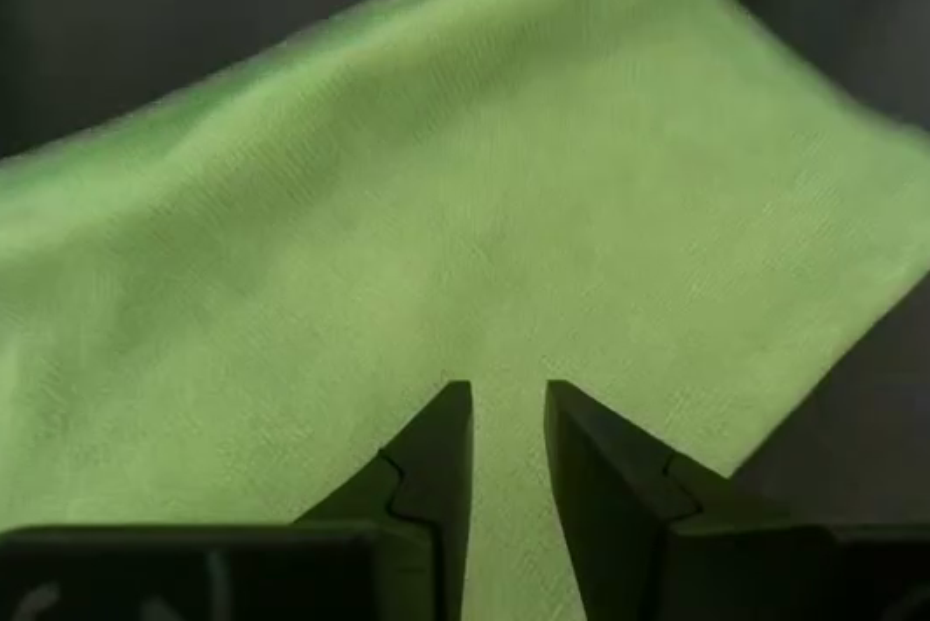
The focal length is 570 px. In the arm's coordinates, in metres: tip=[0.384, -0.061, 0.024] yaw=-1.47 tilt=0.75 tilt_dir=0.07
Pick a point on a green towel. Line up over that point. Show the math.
Green towel: at (514, 189)
Where the gripper would land: (496, 445)
Gap right in the picture ≈ 0.006 m
Gap up in the picture ≈ 0.071 m
Picture right, in the arm's axes = (cos(yaw), sin(yaw)) = (cos(-1.47), sin(-1.47)) = (0.101, -0.995)
Picture up, in the arm's axes = (-sin(yaw), cos(yaw)) = (0.995, 0.101)
Move = gap right × picture right + gap up × picture up = 0.006 × (0.101, -0.995) + 0.071 × (0.995, 0.101) = (0.071, 0.001) m
Goal = tip + move = (0.384, -0.061) + (0.071, 0.001) = (0.455, -0.060) m
Distance to move = √(0.071² + 0.001²) = 0.071 m
Lined up already (within 0.02 m)? 0.071 ≥ 0.02, so no
